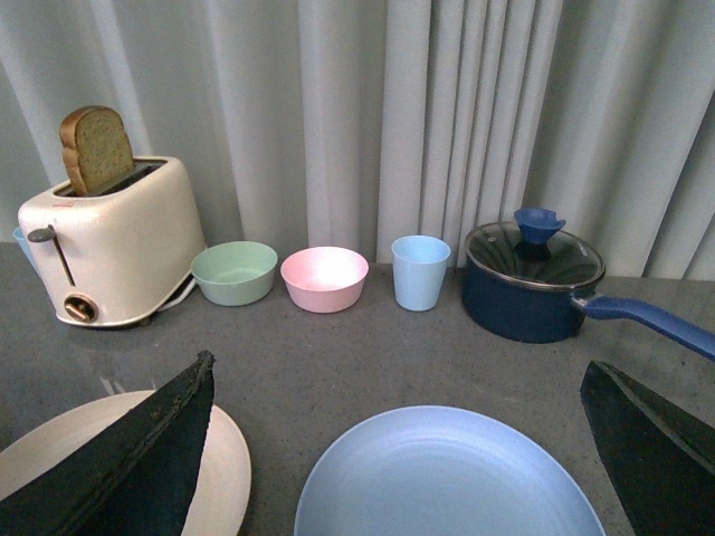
Looking at this photo, what's the depth of the spot at (609, 232)?
(A) 684 mm
(B) 1338 mm
A
Guess how far the spot at (94, 183) is from the lens.
(A) 313 mm
(B) 540 mm
(C) 181 mm
B
Tell me how far it is between the spot at (609, 232) and the spot at (619, 396).
(A) 1352 mm
(B) 352 mm
(C) 690 mm
(D) 180 mm
C
